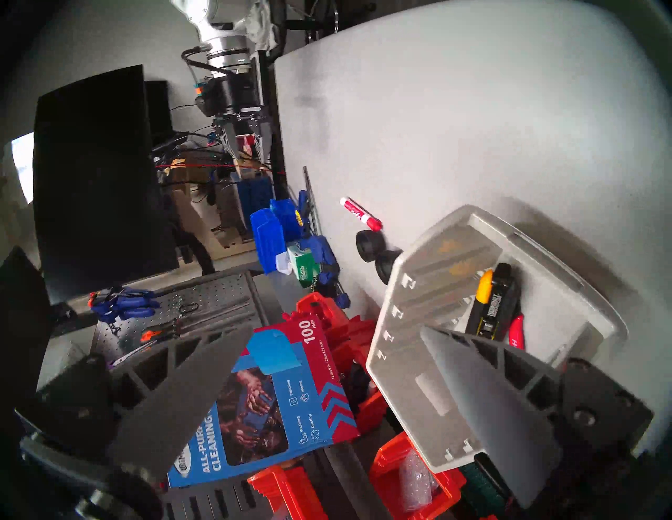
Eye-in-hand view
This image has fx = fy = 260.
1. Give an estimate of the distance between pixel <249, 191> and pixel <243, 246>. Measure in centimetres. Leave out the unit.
27.6
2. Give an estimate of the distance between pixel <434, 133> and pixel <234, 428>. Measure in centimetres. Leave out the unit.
42.2
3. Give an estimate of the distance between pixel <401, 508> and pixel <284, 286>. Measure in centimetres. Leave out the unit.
59.9
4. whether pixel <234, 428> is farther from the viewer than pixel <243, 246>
no
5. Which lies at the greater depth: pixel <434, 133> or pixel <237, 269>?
pixel <237, 269>
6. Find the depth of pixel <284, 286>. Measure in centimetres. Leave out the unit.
77.3
